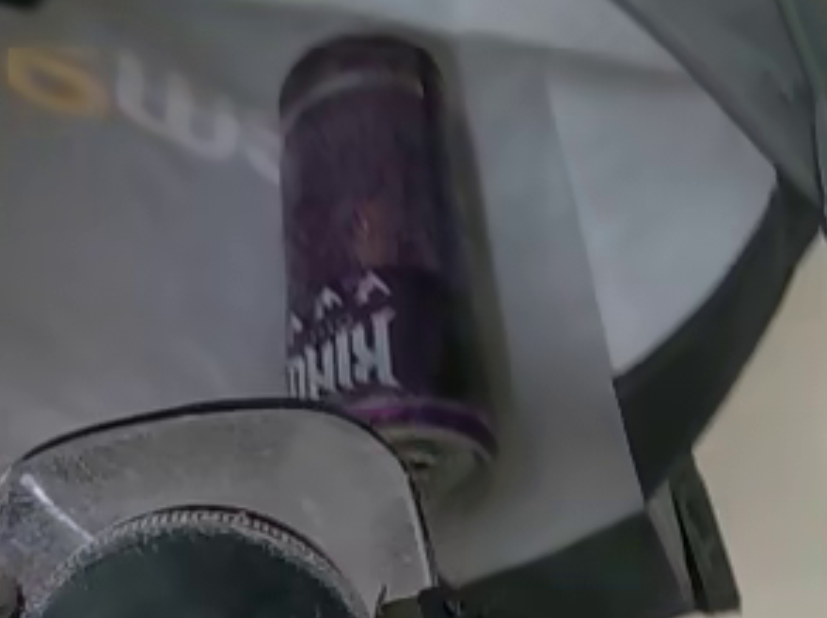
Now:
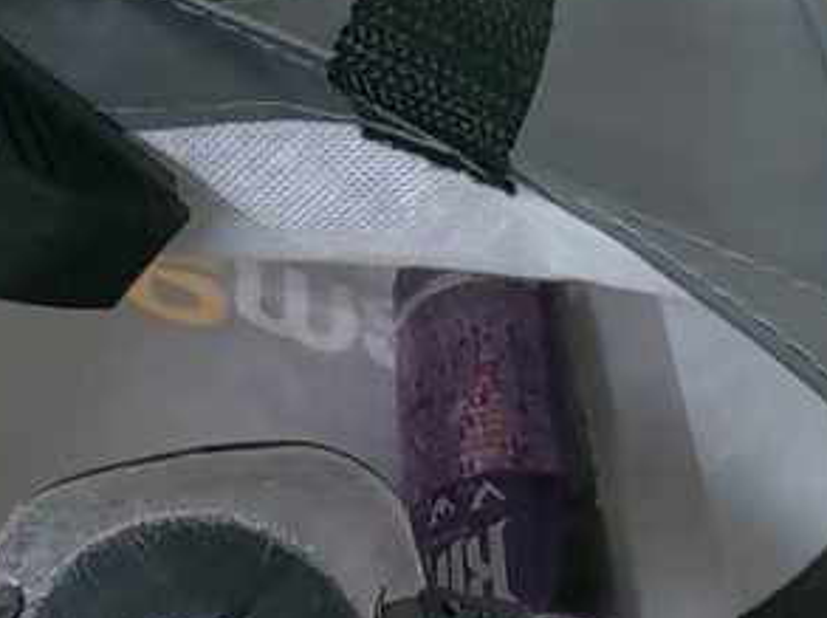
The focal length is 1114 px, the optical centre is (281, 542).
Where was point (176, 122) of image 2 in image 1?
out of view
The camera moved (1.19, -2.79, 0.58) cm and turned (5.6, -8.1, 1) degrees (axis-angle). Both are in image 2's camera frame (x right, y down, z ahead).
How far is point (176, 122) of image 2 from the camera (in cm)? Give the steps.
Match in image 1: out of view, so can't triangulate
Estimated depth ≈ 17.2 cm
